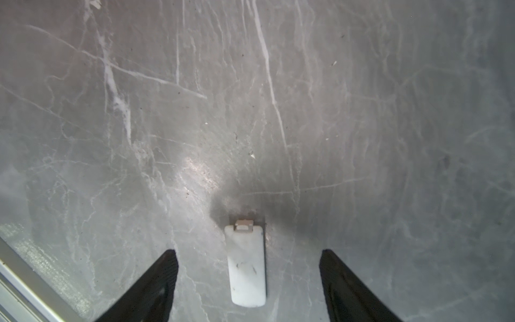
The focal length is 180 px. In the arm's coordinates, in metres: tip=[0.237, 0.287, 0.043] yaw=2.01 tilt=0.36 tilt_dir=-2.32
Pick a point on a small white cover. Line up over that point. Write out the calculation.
Small white cover: pixel (247, 273)
Spot straight below the gripper: (253, 236)
Error right in the image ≈ -0.005 m
Error up in the image ≈ -0.027 m
Image right, in the arm's axes = (cos(yaw), sin(yaw)) = (cos(2.01), sin(2.01)) = (-0.425, 0.905)
Image up, in the arm's axes = (-sin(yaw), cos(yaw)) = (-0.905, -0.425)
Move = error right * image right + error up * image up = -0.005 * (-0.425, 0.905) + (-0.027) * (-0.905, -0.425) = (0.027, 0.007) m
New position = tip + move = (0.237, 0.287) + (0.027, 0.007) = (0.264, 0.294) m
Length of the move = sqrt(0.027^2 + 0.007^2) = 0.028 m
Lined up before the move (within 0.02 m)? 0.028 >= 0.02, so no
